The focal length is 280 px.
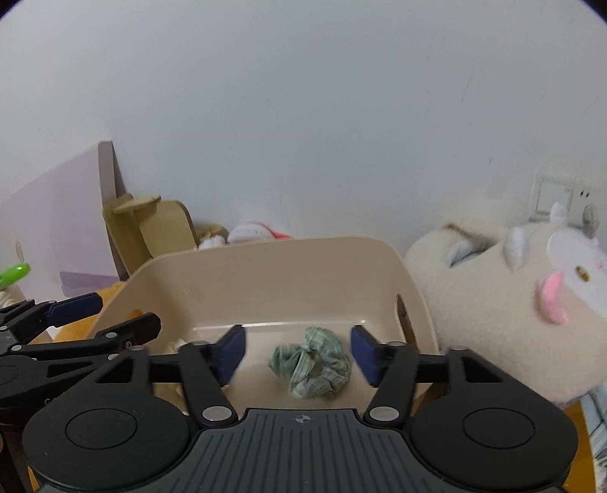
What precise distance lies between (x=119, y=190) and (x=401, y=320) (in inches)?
24.17

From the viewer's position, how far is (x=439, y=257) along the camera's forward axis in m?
0.30

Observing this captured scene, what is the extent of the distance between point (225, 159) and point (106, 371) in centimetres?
43.2

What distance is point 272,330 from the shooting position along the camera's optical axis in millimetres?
353

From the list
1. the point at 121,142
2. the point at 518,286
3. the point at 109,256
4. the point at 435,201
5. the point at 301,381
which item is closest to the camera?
the point at 518,286

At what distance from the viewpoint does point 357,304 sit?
334mm

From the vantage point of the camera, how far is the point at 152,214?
0.47 meters

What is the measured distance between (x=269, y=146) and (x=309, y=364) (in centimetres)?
32.1

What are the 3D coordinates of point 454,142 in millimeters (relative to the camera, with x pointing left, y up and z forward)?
(-215, 176, 335)

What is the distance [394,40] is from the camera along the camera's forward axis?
0.906ft

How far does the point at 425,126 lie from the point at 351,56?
0.471ft

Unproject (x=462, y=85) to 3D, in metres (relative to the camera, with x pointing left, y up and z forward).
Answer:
(-0.219, 0.248, 0.285)

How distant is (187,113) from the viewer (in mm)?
404

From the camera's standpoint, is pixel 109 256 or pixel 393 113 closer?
pixel 393 113

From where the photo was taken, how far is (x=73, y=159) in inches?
17.96

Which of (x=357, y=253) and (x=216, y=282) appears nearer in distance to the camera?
(x=357, y=253)

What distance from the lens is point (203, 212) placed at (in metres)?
0.51

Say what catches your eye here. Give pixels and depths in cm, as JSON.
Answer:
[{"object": "container", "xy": [265, 265], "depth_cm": 32.4}, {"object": "large cream plush animal", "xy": [493, 303], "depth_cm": 19.4}, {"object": "green checked scrunchie", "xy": [312, 361], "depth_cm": 26.8}]
